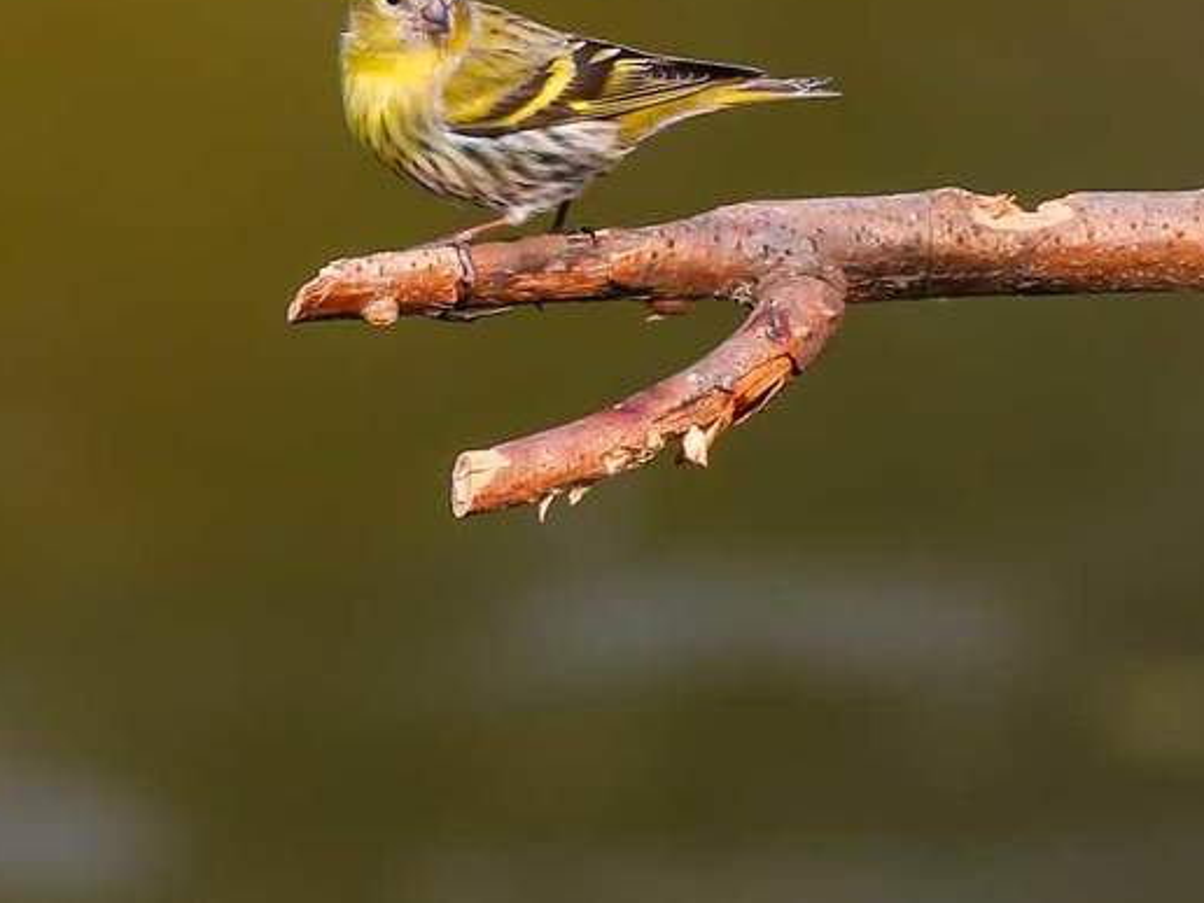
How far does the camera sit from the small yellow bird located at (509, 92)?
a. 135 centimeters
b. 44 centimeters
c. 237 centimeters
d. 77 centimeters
d
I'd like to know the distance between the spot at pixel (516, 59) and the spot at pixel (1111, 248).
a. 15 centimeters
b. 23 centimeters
a
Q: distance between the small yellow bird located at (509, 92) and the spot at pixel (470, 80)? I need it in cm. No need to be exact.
1 centimeter.
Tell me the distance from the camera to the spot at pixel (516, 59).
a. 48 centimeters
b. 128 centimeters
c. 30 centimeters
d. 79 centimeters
d
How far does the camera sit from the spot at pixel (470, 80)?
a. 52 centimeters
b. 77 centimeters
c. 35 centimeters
b
